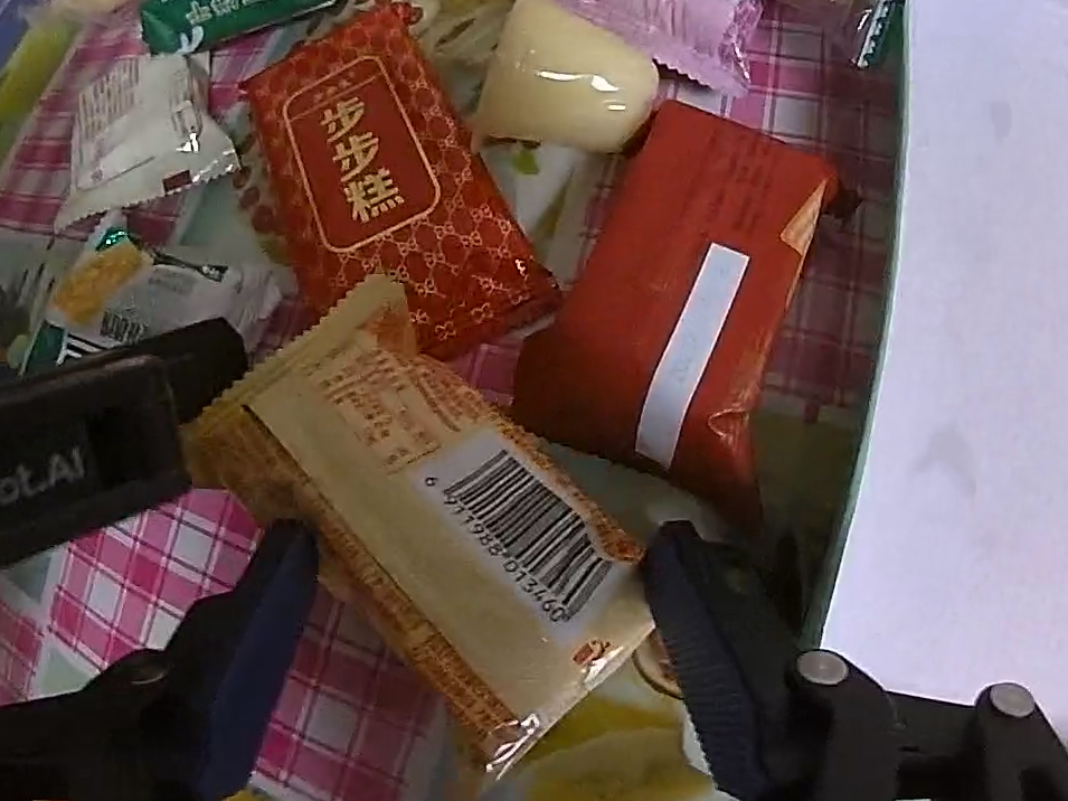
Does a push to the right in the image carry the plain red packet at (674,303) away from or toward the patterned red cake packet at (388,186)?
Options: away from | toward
away from
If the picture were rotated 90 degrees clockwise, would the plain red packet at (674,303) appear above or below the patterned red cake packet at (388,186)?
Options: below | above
below
